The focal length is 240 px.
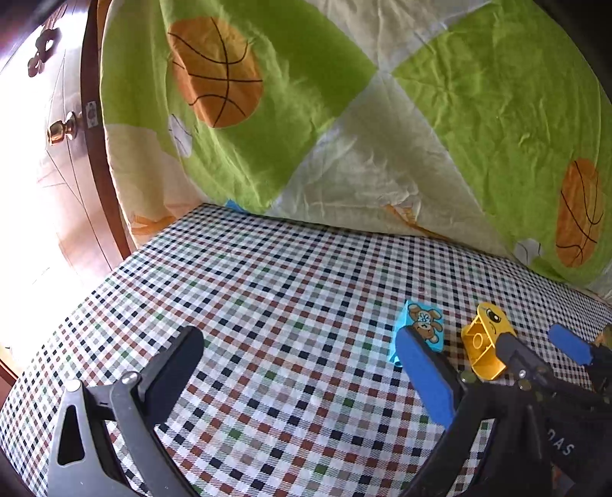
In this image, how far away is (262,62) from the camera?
17.9 cm

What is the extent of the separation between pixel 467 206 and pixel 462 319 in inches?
5.49

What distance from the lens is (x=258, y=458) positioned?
0.327 feet

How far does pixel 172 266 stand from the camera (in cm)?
23.3

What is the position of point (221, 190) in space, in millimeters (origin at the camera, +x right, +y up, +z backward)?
(-105, 96, -294)

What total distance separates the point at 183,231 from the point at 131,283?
109mm

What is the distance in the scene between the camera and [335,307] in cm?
19.7

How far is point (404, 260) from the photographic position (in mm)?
251

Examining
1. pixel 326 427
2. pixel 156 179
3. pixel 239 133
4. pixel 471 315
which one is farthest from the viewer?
pixel 156 179

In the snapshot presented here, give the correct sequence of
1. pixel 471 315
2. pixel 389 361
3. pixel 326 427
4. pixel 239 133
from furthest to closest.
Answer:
pixel 239 133
pixel 471 315
pixel 389 361
pixel 326 427

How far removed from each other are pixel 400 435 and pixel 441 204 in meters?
0.25

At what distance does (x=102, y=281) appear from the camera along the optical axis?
206mm

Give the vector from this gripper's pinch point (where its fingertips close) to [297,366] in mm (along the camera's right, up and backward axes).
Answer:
(-1, -39, -23)

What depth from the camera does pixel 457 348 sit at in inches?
6.19

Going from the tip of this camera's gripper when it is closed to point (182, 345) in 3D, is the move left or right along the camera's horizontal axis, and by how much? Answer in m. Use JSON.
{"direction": "left", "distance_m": 0.048}

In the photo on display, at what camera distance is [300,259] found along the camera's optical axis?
248 millimetres

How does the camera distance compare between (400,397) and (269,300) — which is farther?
(269,300)

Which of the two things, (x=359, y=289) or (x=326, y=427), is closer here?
(x=326, y=427)

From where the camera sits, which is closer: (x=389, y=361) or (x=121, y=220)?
(x=389, y=361)

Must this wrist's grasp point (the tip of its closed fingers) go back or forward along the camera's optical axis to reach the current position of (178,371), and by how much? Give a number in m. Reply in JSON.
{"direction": "back", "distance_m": 0.054}

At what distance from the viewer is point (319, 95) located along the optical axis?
0.643 ft

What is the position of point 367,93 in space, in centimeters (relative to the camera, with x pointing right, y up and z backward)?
(7.1, 17.4, -19.0)

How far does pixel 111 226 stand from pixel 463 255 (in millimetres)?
636

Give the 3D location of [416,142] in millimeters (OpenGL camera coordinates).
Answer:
(127, 128, -206)

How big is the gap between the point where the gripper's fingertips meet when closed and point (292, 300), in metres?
0.07

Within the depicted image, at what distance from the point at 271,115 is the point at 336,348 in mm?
241

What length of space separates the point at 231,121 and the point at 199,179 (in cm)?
10.8
